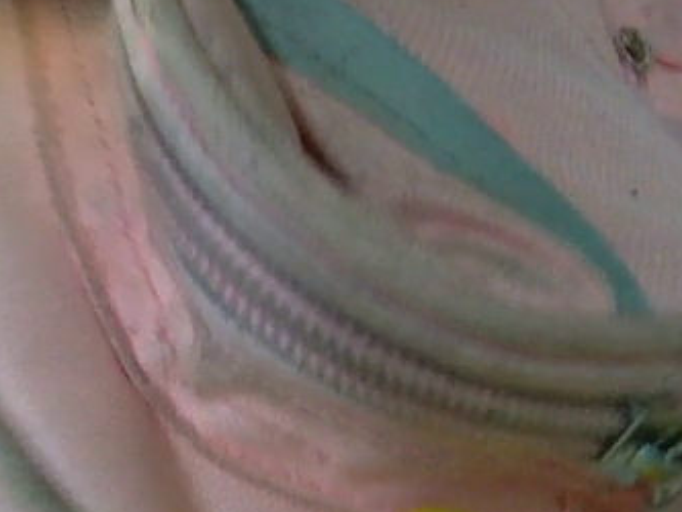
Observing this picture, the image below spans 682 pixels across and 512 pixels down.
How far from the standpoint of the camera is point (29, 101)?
0.096 meters

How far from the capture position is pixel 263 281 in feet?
0.254

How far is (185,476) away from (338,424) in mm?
17

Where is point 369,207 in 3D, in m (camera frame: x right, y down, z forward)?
(0.003, -0.005, 0.086)

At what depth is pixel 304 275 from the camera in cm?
7.7

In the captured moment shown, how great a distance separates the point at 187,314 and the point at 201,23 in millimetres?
30

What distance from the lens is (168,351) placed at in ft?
0.283

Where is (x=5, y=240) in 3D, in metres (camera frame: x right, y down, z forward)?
(-0.038, -0.002, 0.086)

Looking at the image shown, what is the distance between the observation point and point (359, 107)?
3.60 inches

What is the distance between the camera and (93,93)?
0.099 m

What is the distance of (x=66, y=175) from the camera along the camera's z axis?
93mm

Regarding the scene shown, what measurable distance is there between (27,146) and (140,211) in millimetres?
18

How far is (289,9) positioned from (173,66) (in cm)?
2.3

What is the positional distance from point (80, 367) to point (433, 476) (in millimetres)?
41

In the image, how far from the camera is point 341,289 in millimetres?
77

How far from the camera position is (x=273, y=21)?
0.091 m

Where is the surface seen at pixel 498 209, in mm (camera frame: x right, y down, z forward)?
(17, -5, 91)
